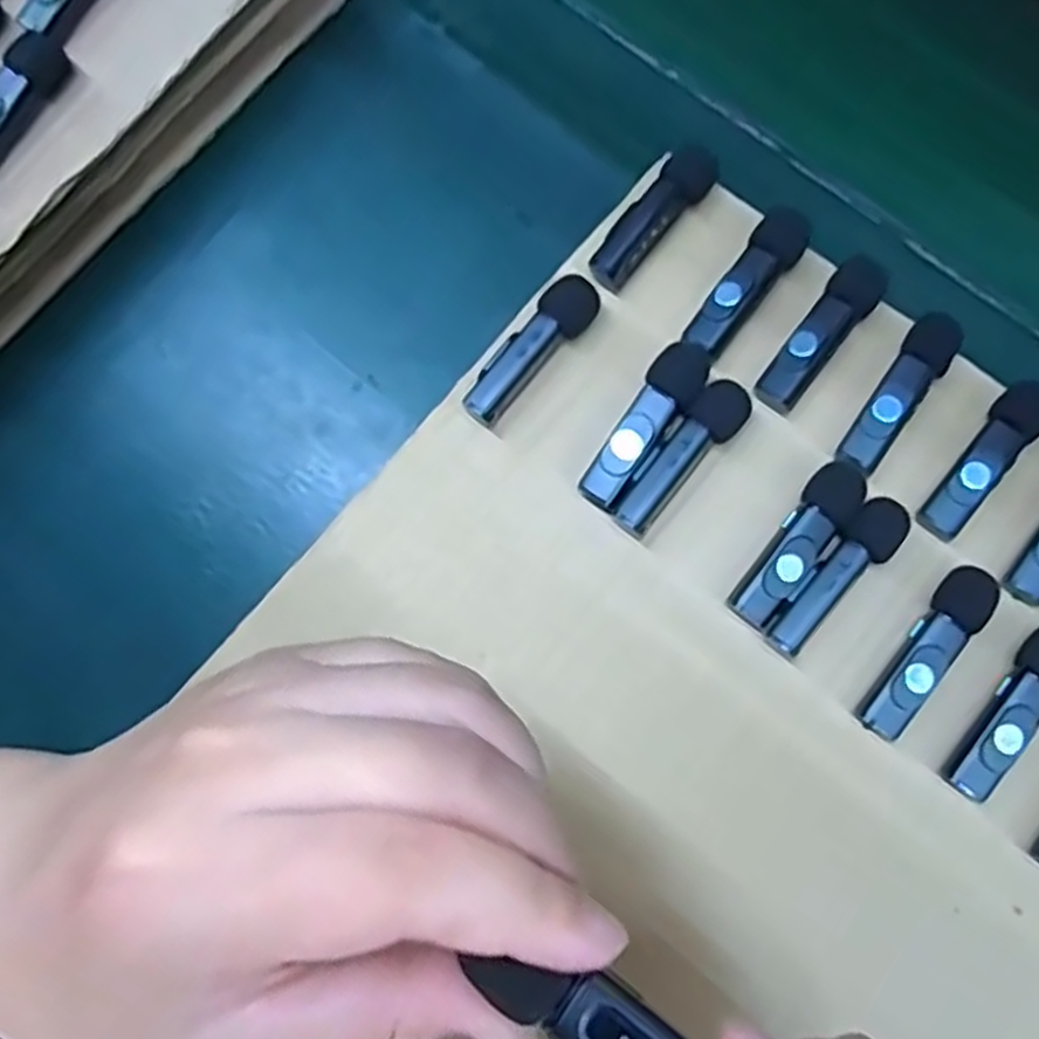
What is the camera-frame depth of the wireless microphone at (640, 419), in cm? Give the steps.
Opposite edges: (698, 347), (586, 497)
Physical size across the line of sight ≈ 6.8 cm
Size in pixels = sqrt((698 - 586)^2 + (497 - 347)^2) = 187 px
Focal length ≈ 870 px
Distance from the camera = focal length * physical size / size in pixels = 870 * 6.8 / 187 = 31.6 cm
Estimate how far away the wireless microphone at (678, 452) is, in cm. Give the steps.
Opposite edges: (739, 385), (629, 532)
Physical size across the line of sight ≈ 6.6 cm
Size in pixels = sqrt((739 - 629)^2 + (532 - 385)^2) = 184 px
Distance from the camera = focal length * physical size / size in pixels = 870 * 6.6 / 184 = 31.2 cm
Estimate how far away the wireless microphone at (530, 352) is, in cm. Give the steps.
Opposite edges: (590, 282), (466, 411)
Physical size across the line of sight ≈ 6.6 cm
Size in pixels = sqrt((590 - 466)^2 + (411 - 282)^2) = 179 px
Distance from the camera = focal length * physical size / size in pixels = 870 * 6.6 / 179 = 32.1 cm
